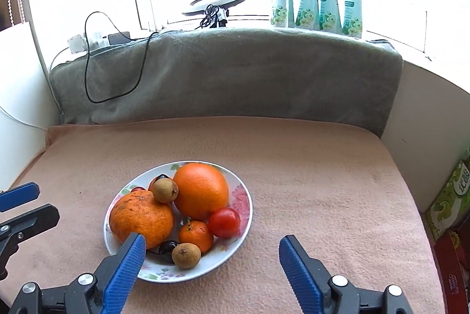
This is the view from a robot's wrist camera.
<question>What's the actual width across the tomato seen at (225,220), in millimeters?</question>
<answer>33 mm</answer>
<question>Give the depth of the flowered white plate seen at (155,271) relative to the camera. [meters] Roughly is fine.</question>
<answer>0.20 m</answer>
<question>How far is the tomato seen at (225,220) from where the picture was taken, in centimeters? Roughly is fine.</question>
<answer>21 cm</answer>
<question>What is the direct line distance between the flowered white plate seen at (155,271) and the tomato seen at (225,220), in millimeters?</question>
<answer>86 mm</answer>
